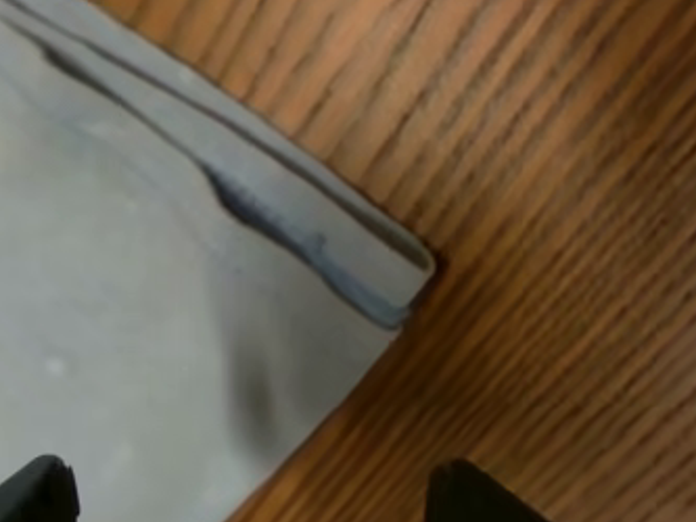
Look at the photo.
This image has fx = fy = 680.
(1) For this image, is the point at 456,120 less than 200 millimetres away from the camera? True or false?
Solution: True
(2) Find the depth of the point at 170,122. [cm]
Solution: 13 centimetres
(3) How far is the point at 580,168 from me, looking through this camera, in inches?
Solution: 5 inches
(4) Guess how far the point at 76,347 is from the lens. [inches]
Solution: 6 inches
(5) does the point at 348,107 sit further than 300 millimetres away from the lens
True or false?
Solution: False
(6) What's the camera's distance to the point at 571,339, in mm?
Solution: 124 millimetres
